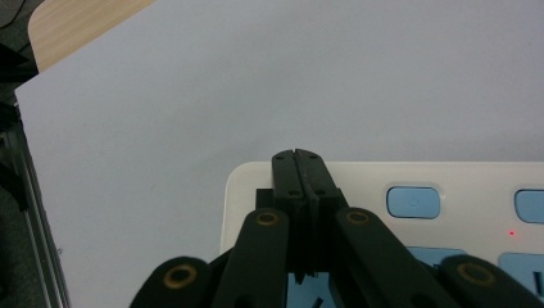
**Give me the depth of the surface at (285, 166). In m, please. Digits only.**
0.094

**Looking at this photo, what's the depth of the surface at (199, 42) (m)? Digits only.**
0.176

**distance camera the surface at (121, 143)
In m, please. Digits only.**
0.171

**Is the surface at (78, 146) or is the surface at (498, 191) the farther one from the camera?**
surface at (78, 146)

